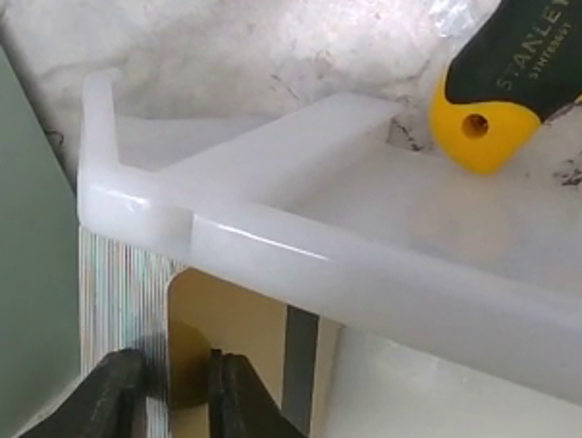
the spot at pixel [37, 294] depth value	181 mm
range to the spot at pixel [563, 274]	104 mm
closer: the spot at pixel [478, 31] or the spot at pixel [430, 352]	The spot at pixel [430, 352]
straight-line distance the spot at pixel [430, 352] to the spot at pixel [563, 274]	24 mm
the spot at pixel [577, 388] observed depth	86 mm
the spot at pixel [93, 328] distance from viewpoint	149 mm
